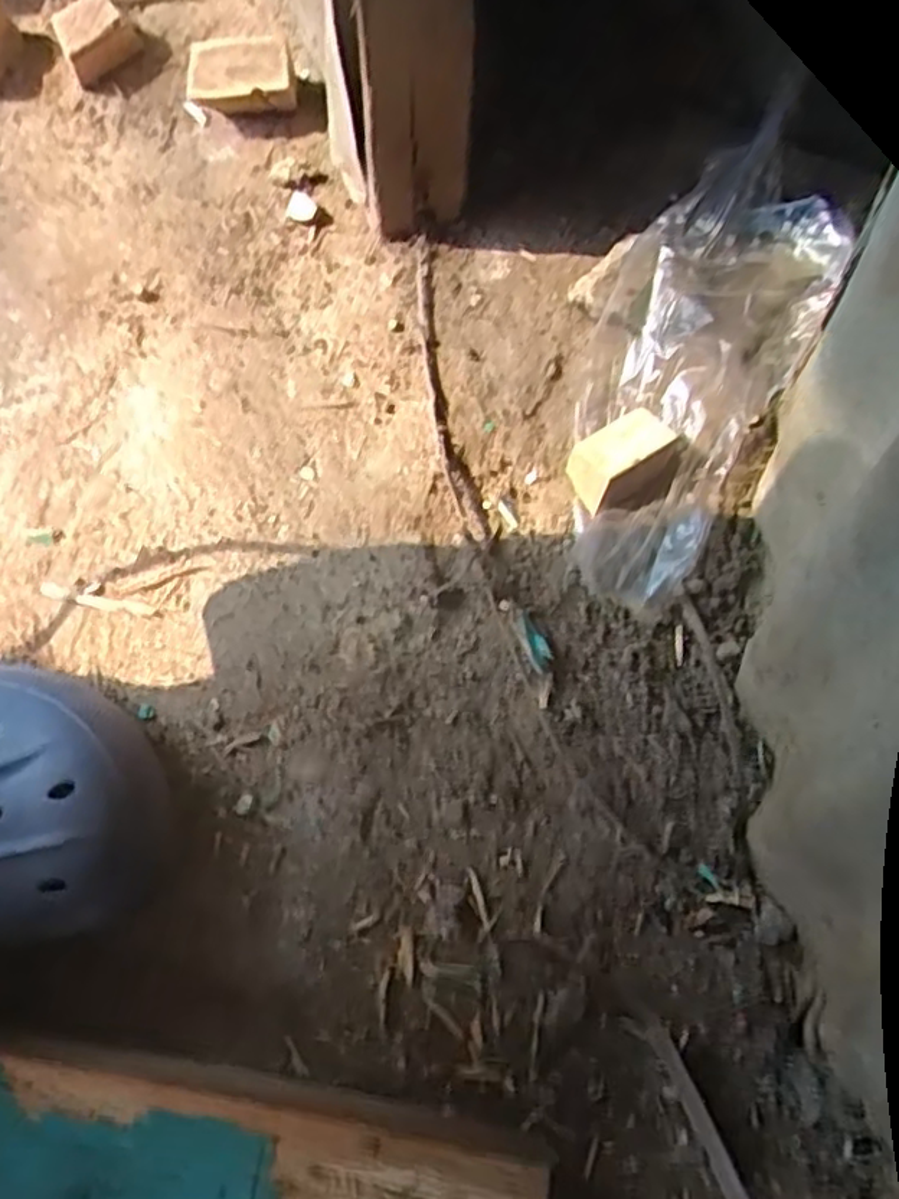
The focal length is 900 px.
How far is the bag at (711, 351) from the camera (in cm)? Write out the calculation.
Edge pixels: (809, 195), (597, 597)
Actual size: about 21.4 cm
Size in the image = sqrt((809 - 597)^2 + (597 - 195)^2) = 454 px
Distance = focal length * actual size / size in the image = 900 * 21.4 / 454 = 42.4 cm
